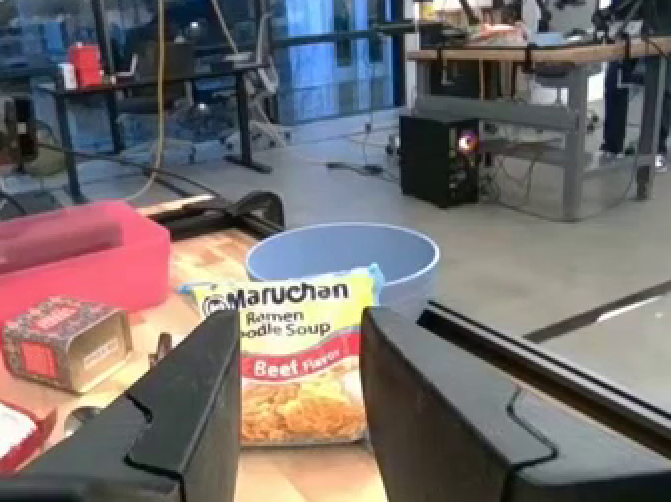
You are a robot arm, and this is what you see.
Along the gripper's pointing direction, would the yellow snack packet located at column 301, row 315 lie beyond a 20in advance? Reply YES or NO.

NO.

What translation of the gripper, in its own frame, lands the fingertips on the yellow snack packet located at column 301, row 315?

Right by 0.8in, down by 5.3in and forward by 10.5in.

